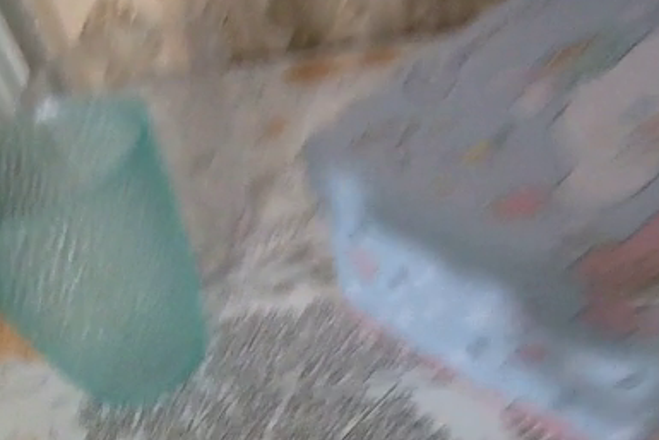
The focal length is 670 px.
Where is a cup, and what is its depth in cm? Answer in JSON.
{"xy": [74, 257], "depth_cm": 19.5}
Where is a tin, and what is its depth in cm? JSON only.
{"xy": [579, 197], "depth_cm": 17.6}
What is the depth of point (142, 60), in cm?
48.1
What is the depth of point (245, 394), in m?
0.251
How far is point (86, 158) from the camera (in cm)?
23.1
